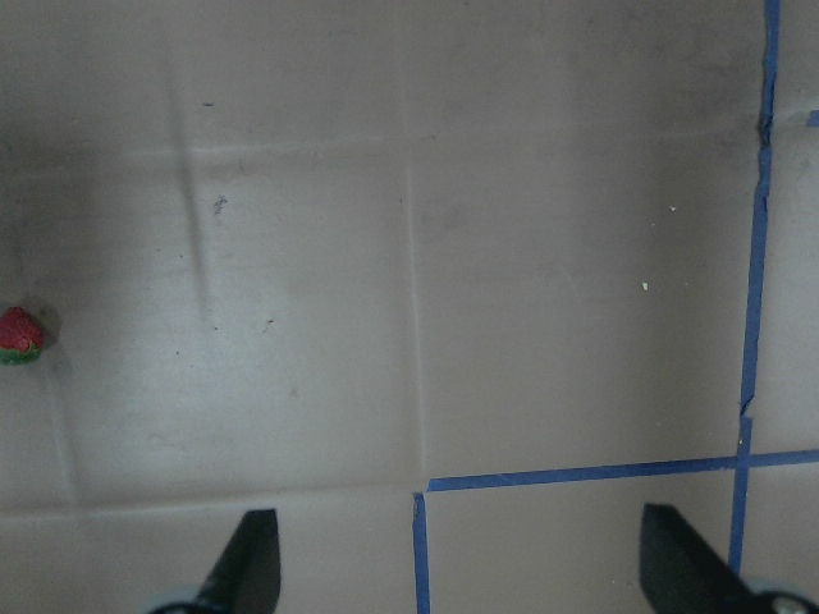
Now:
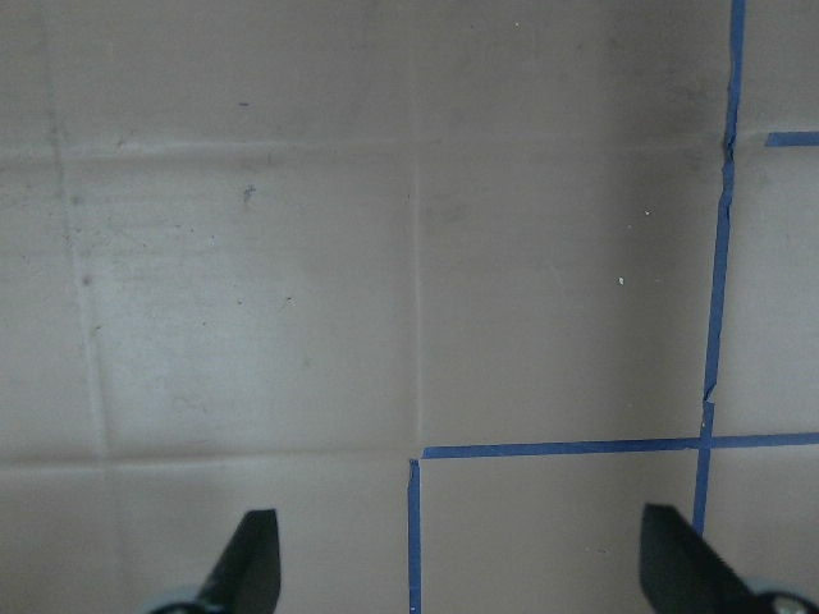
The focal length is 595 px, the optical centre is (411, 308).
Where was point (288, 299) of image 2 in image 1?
[270, 323]
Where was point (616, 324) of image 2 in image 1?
[640, 335]
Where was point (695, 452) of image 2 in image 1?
[731, 472]
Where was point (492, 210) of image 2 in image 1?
[496, 213]
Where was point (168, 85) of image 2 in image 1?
[120, 85]
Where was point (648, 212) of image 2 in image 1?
[674, 208]
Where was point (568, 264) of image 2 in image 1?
[585, 270]
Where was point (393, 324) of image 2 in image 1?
[389, 345]
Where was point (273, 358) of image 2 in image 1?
[256, 389]
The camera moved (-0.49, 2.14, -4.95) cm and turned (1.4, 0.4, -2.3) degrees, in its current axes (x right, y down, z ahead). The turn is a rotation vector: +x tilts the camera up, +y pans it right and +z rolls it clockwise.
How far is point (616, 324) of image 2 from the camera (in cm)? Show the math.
Match in image 1: (640, 335)
Lens distortion: small
Without the rotation = (640, 335) rotated by (-1.4, -0.4, 2.3) degrees = (634, 359)
Shift in y = 359 - 324 = 35 px
Pixels from centre = 359 - 308 = 51 px
Depth = (focal length * move down - pixels from centre * move ahead) / shift = (595 * 2.14 - 51 * (-4.95)) / 35 = (1273.3 - (-252.45)) / 35 = 1525.75 / 35 = 43.6 cm
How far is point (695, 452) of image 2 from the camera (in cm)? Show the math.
Match in image 1: (731, 472)
Lens distortion: small
Without the rotation = (731, 472) rotated by (-1.4, -0.4, 2.3) degrees = (721, 500)
Shift in y = 500 - 452 = 48 px
Pixels from centre = 500 - 308 = 192 px
Depth = (focal length * move down - pixels from centre * move ahead) / shift = (595 * 2.14 - 192 * (-4.95)) / 48 = (1273.3 - (-950.4)) / 48 = 2223.7 / 48 = 46.3 cm
